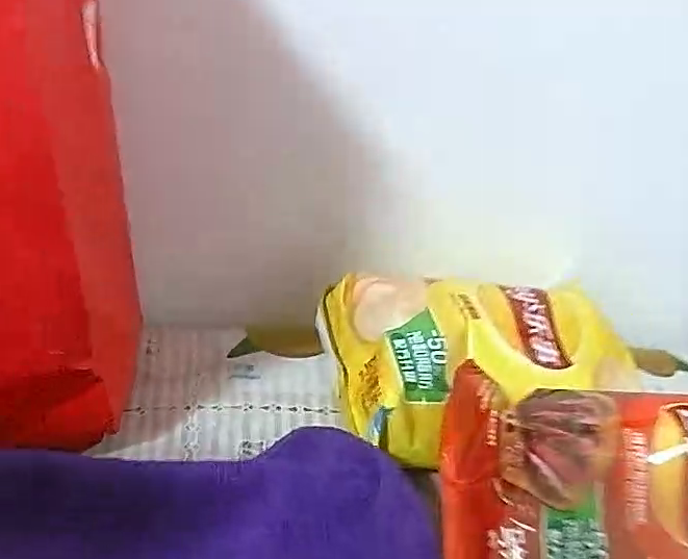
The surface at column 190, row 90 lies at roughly 31.2 cm from the camera.
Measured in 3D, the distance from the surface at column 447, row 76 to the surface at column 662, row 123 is 14.7 cm.
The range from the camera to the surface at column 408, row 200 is 36.7 cm.
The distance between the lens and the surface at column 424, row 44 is 31.9 cm.
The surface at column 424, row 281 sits 33.1 cm from the camera.
